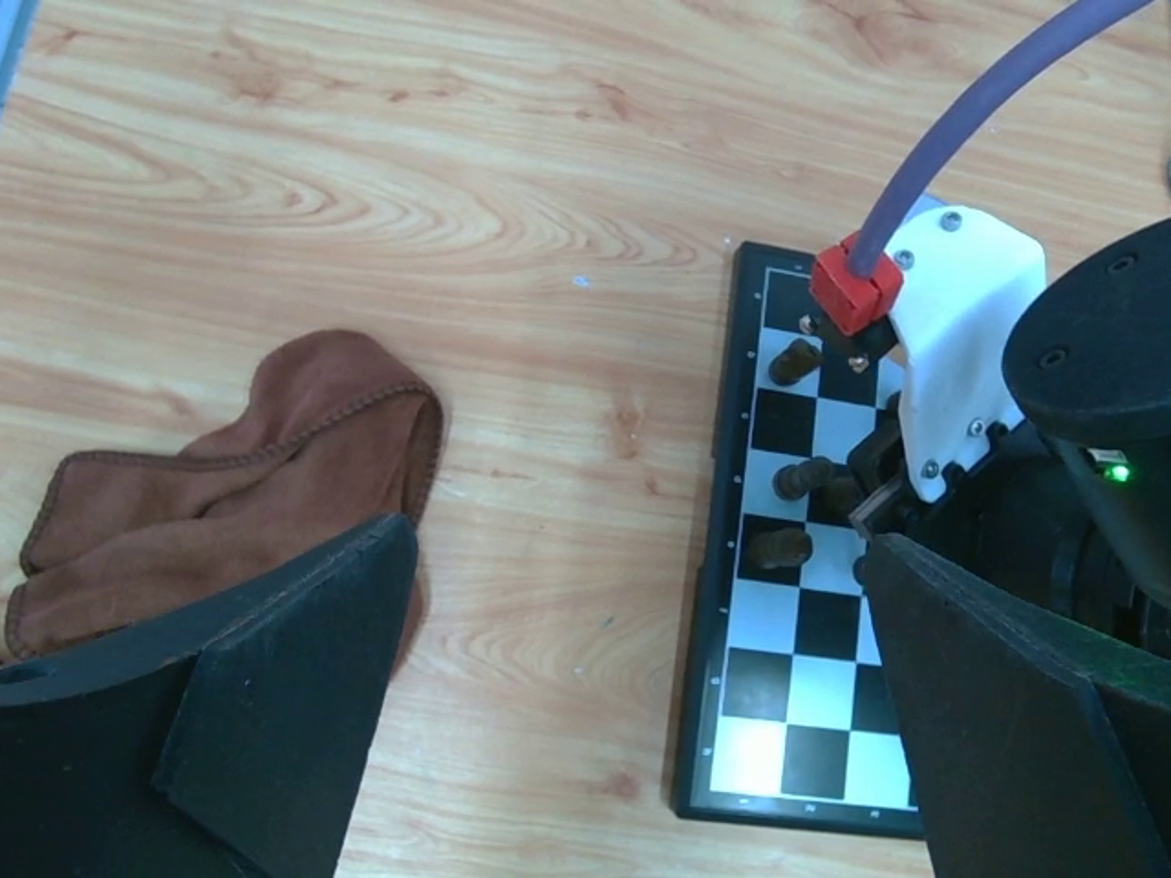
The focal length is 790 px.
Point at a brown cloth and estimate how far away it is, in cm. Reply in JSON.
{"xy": [161, 529], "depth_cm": 32.4}
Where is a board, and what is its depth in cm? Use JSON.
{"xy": [791, 760], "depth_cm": 36.4}
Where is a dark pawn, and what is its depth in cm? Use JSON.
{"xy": [780, 547], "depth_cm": 34.3}
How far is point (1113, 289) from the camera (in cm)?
15.1
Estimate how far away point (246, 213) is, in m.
0.385
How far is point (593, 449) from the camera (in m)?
0.392
